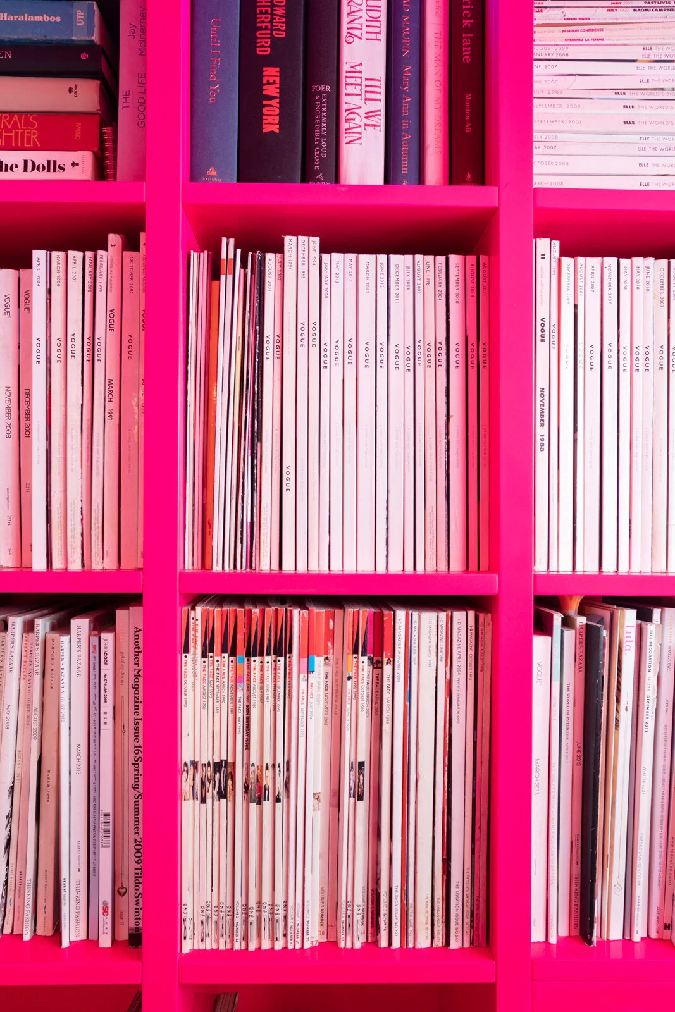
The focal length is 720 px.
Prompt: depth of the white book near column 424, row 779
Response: approx. 60.5 centimeters

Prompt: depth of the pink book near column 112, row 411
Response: approx. 61.2 centimeters

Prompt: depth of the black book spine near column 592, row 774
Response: approx. 61.1 centimeters

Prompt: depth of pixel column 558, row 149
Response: approx. 61.9 centimeters

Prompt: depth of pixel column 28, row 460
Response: approx. 62.1 centimeters

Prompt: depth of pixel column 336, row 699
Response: approx. 61.4 centimeters

